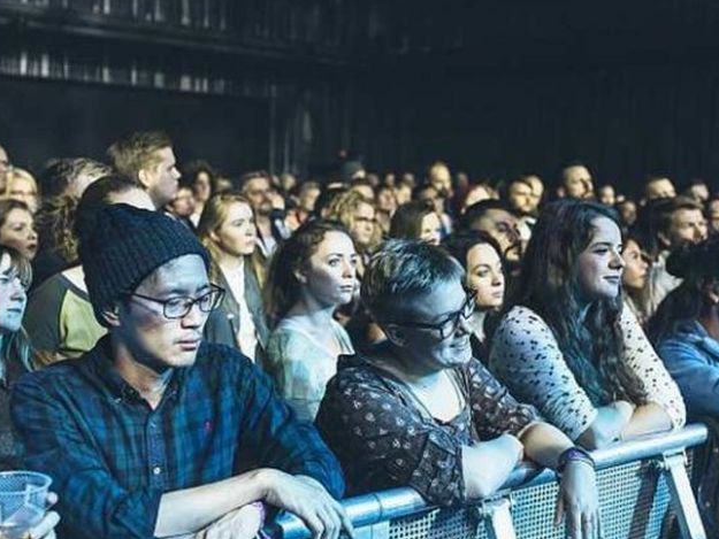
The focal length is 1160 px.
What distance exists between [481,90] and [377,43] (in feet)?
6.69

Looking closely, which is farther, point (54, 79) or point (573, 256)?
point (54, 79)

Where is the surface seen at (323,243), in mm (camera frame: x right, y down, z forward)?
(-126, -94, 4121)

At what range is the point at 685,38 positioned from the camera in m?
15.6

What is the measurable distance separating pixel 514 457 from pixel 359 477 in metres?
0.36

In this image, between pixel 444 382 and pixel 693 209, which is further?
pixel 693 209

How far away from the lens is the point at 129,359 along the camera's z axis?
2350 millimetres

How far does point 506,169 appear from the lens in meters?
19.0

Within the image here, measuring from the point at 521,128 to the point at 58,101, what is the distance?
721 centimetres

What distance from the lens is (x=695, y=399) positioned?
3.40m

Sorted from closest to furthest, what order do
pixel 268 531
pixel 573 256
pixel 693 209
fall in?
pixel 268 531
pixel 573 256
pixel 693 209

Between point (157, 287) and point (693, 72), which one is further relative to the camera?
point (693, 72)

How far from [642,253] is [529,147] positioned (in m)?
13.5

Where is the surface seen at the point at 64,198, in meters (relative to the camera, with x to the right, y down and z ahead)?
(-1.08, -0.26, 4.32)

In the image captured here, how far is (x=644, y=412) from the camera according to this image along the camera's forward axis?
320cm

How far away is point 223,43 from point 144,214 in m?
16.2

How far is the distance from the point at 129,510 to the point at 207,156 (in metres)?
17.5

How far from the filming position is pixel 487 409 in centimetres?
295

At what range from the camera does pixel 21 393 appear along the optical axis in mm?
2285

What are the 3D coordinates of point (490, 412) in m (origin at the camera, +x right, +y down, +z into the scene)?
(0.33, 0.36, 2.94)

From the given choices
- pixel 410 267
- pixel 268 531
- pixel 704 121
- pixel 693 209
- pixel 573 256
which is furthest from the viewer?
pixel 704 121

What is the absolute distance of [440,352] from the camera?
273 centimetres

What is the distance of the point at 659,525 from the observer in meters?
3.16
